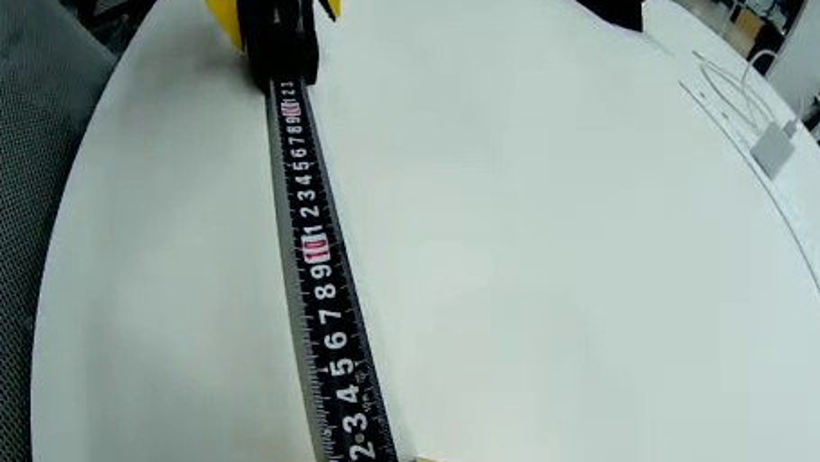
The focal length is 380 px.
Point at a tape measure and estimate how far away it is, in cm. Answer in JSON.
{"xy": [336, 361], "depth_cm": 13.5}
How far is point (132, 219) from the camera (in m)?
0.179
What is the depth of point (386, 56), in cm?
24.3
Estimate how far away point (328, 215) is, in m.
0.167
